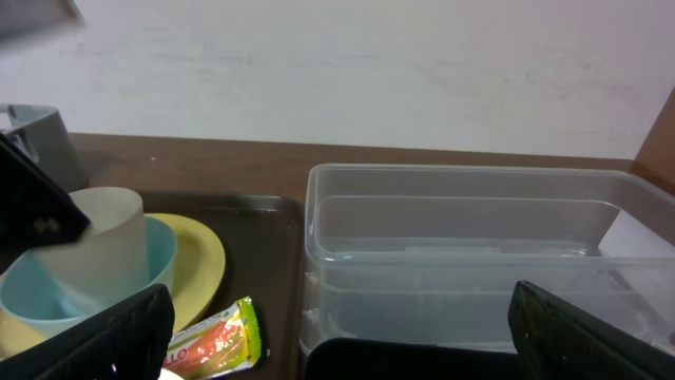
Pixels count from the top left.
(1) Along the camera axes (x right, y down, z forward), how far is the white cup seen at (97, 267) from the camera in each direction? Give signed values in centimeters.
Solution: (-17.0, 5.7, 24.4)
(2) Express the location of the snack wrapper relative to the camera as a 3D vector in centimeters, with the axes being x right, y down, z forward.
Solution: (-8.7, 11.6, 24.6)
